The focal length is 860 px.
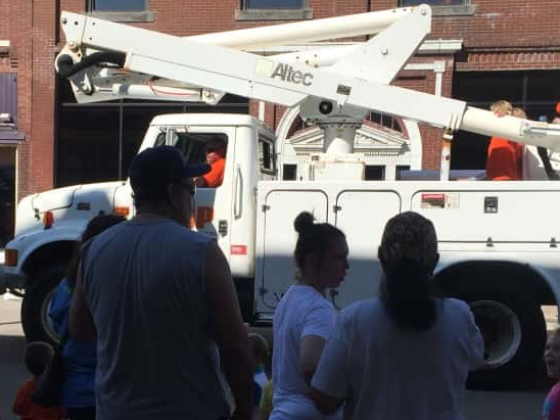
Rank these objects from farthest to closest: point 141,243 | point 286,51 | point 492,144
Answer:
point 286,51
point 492,144
point 141,243

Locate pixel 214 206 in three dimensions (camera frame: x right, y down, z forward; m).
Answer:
(-0.67, -0.03, 8.75)

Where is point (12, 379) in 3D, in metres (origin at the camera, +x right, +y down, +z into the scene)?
(-2.58, 1.63, 8.10)

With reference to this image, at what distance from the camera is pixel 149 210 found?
2.85 metres

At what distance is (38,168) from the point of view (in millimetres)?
17959

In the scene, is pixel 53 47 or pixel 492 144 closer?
pixel 492 144

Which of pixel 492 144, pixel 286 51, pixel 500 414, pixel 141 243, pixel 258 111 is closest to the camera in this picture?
pixel 141 243

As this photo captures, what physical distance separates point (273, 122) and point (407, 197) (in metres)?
9.15

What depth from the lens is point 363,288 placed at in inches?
326

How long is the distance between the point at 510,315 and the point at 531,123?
2.03 metres

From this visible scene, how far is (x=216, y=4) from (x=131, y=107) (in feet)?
8.80

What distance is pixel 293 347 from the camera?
3.32m

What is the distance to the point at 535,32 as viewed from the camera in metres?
16.5

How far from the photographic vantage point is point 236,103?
693 inches

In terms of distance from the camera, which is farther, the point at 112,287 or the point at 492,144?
the point at 492,144

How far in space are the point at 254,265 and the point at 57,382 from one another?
16.1 feet

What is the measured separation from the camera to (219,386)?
2.79m

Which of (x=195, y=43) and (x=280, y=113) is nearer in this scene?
(x=195, y=43)

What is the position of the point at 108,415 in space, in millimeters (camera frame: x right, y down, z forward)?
(-561, 673, 2756)

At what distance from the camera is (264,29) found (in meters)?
10.1

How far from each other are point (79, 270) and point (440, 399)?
1.33 meters

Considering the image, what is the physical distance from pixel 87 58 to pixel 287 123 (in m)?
2.37

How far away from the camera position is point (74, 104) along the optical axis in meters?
17.9
